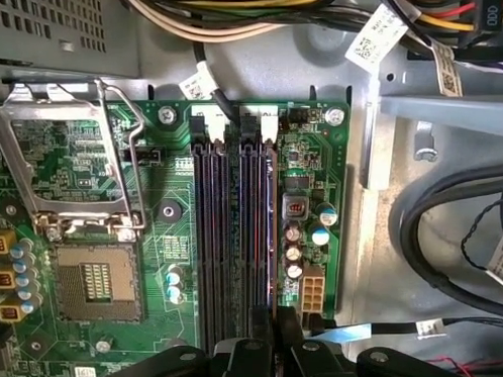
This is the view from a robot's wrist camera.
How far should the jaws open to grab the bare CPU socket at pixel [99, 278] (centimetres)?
roughly 4.0 cm
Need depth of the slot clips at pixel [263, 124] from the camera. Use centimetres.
Somewhere near 15.4 cm.
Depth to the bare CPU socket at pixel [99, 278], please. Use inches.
7.7 in or so.
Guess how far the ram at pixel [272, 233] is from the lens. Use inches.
7.0 in or so.
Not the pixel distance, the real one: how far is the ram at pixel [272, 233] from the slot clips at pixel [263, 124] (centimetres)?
It's about 4.9 cm.
